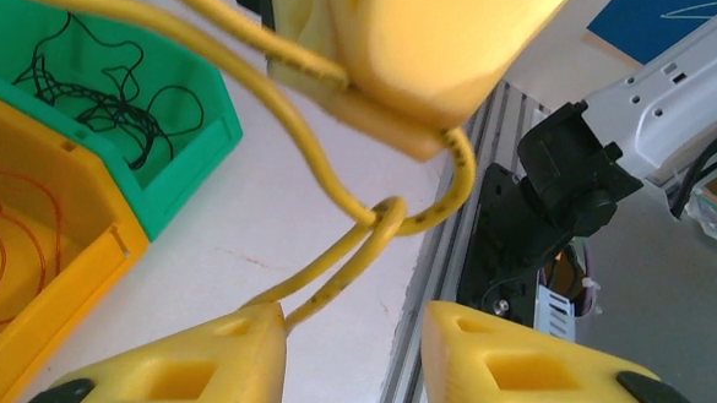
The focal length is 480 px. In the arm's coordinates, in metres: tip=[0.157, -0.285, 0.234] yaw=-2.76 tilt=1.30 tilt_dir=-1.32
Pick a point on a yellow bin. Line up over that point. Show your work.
Yellow bin: at (69, 179)
Going straight down, the gripper lands at: (353, 326)
Error right in the image ≈ -0.099 m
Error up in the image ≈ 0.134 m
Image right, in the arm's axes = (cos(yaw), sin(yaw)) = (cos(-2.76), sin(-2.76)) = (-0.928, -0.372)
Image up, in the arm's axes = (-sin(yaw), cos(yaw)) = (0.372, -0.928)
Move = error right × image right + error up × image up = -0.099 × (-0.928, -0.372) + 0.134 × (0.372, -0.928) = (0.142, -0.088) m
Target = tip + move = (0.157, -0.285) + (0.142, -0.088) = (0.299, -0.373) m
Length of the move = √(0.142² + (-0.088)²) = 0.167 m
Lined up before the move (within 0.02 m)? 0.167 ≥ 0.02, so no
